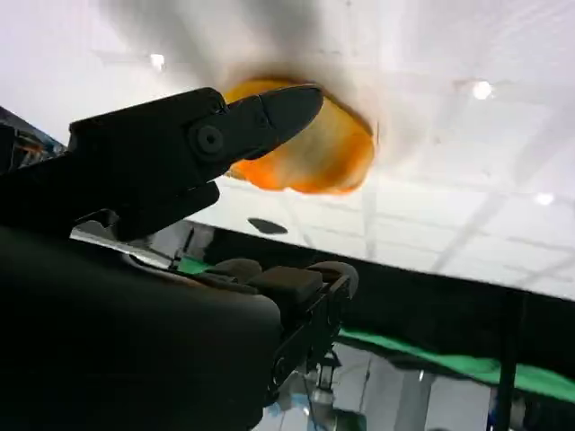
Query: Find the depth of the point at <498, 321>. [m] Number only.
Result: 0.73
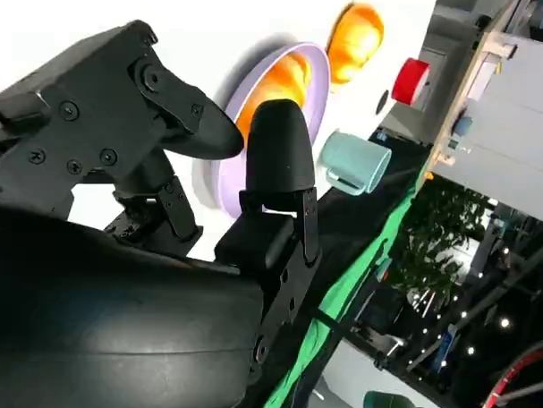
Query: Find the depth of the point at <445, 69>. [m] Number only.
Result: 1.78
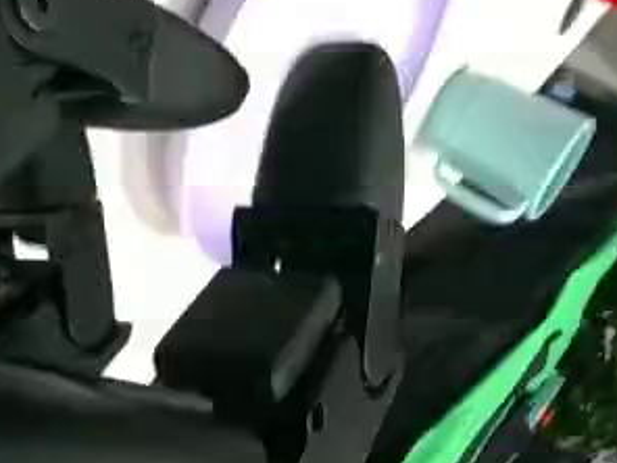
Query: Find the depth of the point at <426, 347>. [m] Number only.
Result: 1.01
